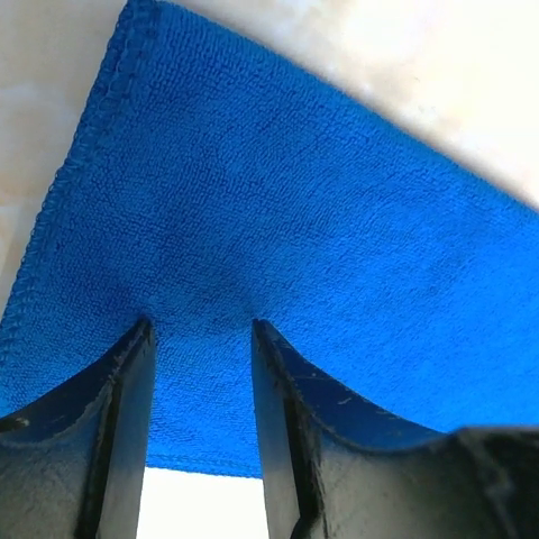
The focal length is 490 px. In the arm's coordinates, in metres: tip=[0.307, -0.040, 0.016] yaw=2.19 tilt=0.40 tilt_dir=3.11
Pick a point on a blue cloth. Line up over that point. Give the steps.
Blue cloth: pixel (247, 204)
Where the gripper would land: (196, 321)
Error right in the picture ~ 0.014 m
Error up in the picture ~ 0.039 m
Picture right, in the arm's axes = (cos(yaw), sin(yaw)) = (cos(2.19), sin(2.19)) = (-0.580, 0.814)
Picture up, in the arm's axes = (-sin(yaw), cos(yaw)) = (-0.814, -0.580)
Move = error right * picture right + error up * picture up = 0.014 * (-0.580, 0.814) + 0.039 * (-0.814, -0.580) = (-0.040, -0.011) m
Goal = tip + move = (0.307, -0.040) + (-0.040, -0.011) = (0.267, -0.051) m
Distance to move = sqrt((-0.040)**2 + (-0.011)**2) = 0.041 m
Lined up before moving (within 0.02 m)? 0.041 >= 0.02, so no
